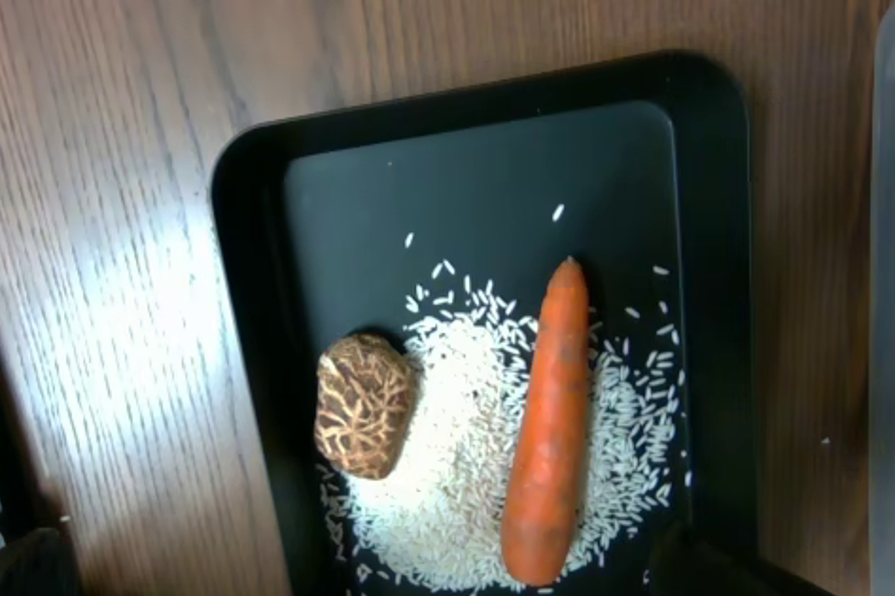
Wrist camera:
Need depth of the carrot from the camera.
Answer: 248mm
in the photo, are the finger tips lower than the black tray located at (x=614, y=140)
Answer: yes
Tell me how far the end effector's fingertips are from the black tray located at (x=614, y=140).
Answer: 206mm
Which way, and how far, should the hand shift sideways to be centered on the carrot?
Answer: right by 74mm
